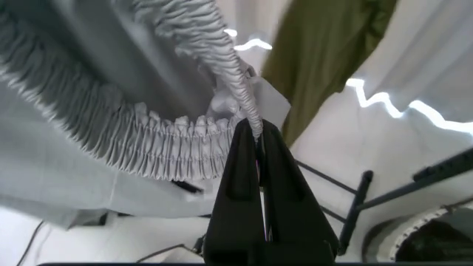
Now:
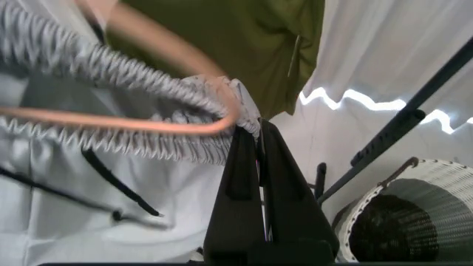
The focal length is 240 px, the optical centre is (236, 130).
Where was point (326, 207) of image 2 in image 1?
[363, 217]
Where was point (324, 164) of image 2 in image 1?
[370, 172]
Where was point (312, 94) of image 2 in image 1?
[374, 97]
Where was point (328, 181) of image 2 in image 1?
[373, 190]
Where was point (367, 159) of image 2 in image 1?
[438, 177]
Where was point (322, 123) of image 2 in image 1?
[378, 129]
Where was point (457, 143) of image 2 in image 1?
out of view
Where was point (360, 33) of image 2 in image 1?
[453, 39]
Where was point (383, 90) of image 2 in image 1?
[457, 110]
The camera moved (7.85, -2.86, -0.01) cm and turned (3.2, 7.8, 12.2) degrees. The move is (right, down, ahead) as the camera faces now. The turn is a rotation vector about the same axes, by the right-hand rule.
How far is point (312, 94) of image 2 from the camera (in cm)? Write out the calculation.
In image 1: (374, 97)
Lens distortion: small
Without the rotation = (374, 97) rotated by (-3.2, -7.8, -12.2) degrees = (325, 89)
Shift in x = 325 - 312 = 13 px
Pixels from centre = 325 - 236 = 89 px
Depth = (focal length * move right - pixels from centre * move ahead) / shift = (240 * 7.85 - 89 * (-0.01)) / 13 = (1884 - (-0.89)) / 13 = 1884.89 / 13 = 145.0 cm
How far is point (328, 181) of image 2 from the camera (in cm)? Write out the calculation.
In image 1: (373, 190)
Lens distortion: small
Without the rotation = (373, 190) rotated by (-3.2, -7.8, -12.2) degrees = (344, 174)
Shift in x = 344 - 328 = 16 px
Pixels from centre = 344 - 236 = 108 px
Depth = (focal length * move right - pixels from centre * move ahead) / shift = (240 * 7.85 - 108 * (-0.01)) / 16 = (1884 - (-1.08)) / 16 = 1885.08 / 16 = 117.8 cm
